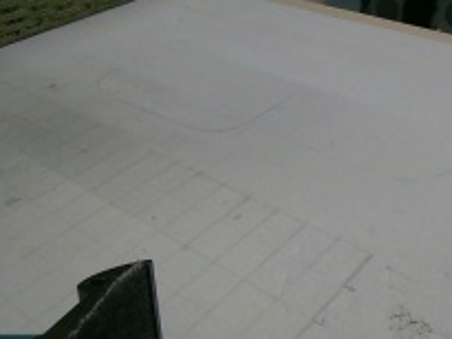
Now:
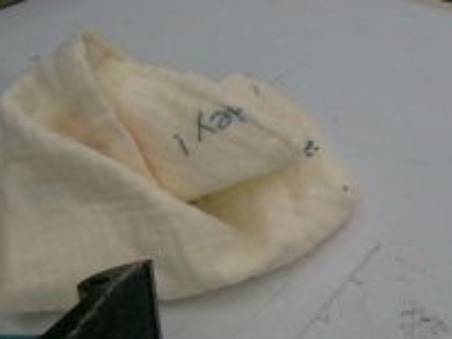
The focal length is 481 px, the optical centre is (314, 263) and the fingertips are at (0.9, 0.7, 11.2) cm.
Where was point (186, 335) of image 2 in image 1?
[192, 336]
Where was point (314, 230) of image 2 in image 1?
[310, 241]
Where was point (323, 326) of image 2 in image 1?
[319, 329]
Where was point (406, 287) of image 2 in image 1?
[395, 293]
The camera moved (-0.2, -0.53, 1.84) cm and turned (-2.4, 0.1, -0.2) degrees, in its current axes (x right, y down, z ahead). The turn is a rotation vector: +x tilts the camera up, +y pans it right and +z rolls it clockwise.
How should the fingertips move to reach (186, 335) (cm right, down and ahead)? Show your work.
Same point in image 1: (192, 336)
Lens distortion: small
Corrected for the turn = (192, 336) rotated by (2.4, -0.1, 0.2) degrees = (192, 315)
Disparity in y = 315 − 335 = -20 px
Pixels from centre = 315 − 263 = 52 px
Depth = (focal length × move down − pixels from centre × move ahead) ÷ disparity = (481 × (-0.53) − 52 × 1.84) ÷ (-20) = (-254.93 − 95.68) ÷ (-20) = -350.61 ÷ (-20) = 17.5 cm
Right of the camera = (x − centre x) × depth ÷ focal length = (186 − 314) × 17.5 ÷ 481 = -4.7 cm
Down from the camera = (y − centre y) × depth ÷ focal length = (335 − 263) × 17.5 ÷ 481 = 2.6 cm
From the fingertips = (right, down, depth) − fingertips = (-4.7, 2.6, 17.5) − (0.9, 0.7, 11.2) = (-5.6, 1.9, 6.3) cm
Between the fingers? no
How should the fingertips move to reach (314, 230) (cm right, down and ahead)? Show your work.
Same point in image 1: (310, 241)
Lens distortion: small
Corrected for the turn = (310, 241) rotated by (2.4, -0.1, 0.2) degrees = (309, 221)
Disparity in y = 221 − 230 = -9 px, too small to triangulate
Estimated depth ≈ 20.4 cm
Right of the camera = (x − centre x) × depth ÷ focal length = (314 − 314) × 20.4 ÷ 481 = 0.0 cm
Down from the camera = (y − centre y) × depth ÷ focal length = (230 − 263) × 20.4 ÷ 481 = -1.4 cm
From the fingertips = (right, down, depth) − fingertips = (0.0, -1.4, 20.4) − (0.9, 0.7, 11.2) = (-0.9, -2.1, 9.2) cm
Between the fingers? no
